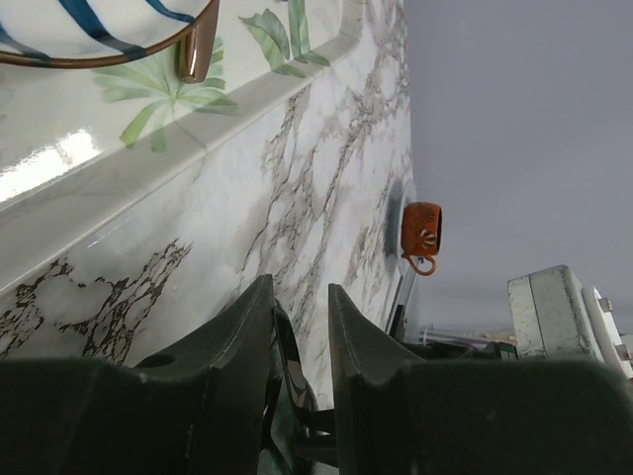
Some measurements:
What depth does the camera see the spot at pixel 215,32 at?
Its depth is about 15.7 cm.
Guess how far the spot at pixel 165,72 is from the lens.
The camera is 14.4 cm from the spot at pixel 165,72.
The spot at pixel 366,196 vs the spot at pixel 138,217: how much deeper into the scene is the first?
That's about 29.1 cm.
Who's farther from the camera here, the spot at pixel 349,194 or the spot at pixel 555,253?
I think the spot at pixel 555,253.
